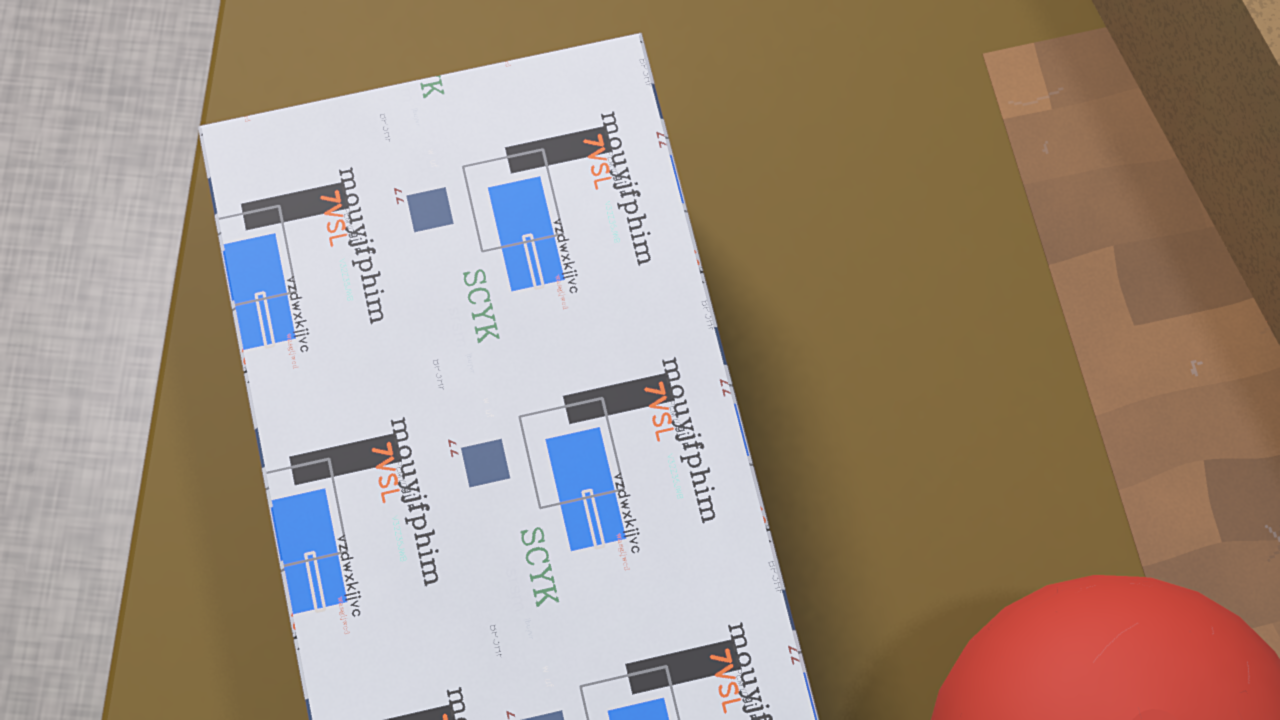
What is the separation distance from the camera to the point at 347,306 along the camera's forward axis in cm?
48.5

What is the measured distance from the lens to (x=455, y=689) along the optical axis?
1.507ft

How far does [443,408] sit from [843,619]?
0.12m

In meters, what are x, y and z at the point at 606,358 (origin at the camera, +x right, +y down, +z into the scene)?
(-0.007, 0.000, 0.482)

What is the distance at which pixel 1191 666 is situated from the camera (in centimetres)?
45.4

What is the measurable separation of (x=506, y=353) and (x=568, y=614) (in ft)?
0.19

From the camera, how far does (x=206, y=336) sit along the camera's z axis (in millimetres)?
554

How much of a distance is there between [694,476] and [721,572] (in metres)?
0.02

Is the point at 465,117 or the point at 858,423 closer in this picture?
the point at 465,117

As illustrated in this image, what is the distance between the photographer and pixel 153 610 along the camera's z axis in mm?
532

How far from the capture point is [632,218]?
492 millimetres

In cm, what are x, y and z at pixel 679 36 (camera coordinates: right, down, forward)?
(1.0, -8.3, 57.9)

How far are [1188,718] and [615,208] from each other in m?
0.16

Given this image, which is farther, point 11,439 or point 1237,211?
point 11,439

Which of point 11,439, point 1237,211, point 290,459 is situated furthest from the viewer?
point 11,439

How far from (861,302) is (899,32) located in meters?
0.07

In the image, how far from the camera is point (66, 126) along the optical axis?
1.61 m

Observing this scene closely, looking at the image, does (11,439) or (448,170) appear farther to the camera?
(11,439)

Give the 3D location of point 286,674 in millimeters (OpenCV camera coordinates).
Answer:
(-82, 73, 527)

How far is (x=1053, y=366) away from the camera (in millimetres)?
551

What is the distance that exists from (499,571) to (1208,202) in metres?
0.21

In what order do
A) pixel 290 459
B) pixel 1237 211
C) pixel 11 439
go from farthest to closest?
pixel 11 439
pixel 1237 211
pixel 290 459

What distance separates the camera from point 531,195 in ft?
1.62
